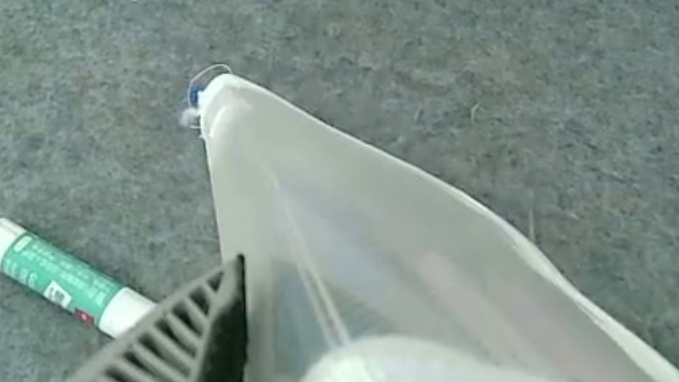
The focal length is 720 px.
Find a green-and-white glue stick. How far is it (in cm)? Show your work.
Location: (61, 276)
Endpoints: (50, 298), (74, 257)
Apparent size = √((74 − 50)² + (298 − 257)²) = 48 px
True size ≈ 2.0 cm
Depth = focal length × true size / apparent size = 720 × 2.0 / 48 = 30.0 cm
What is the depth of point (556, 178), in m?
0.375
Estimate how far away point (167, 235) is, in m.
0.333
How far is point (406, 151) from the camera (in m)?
0.371
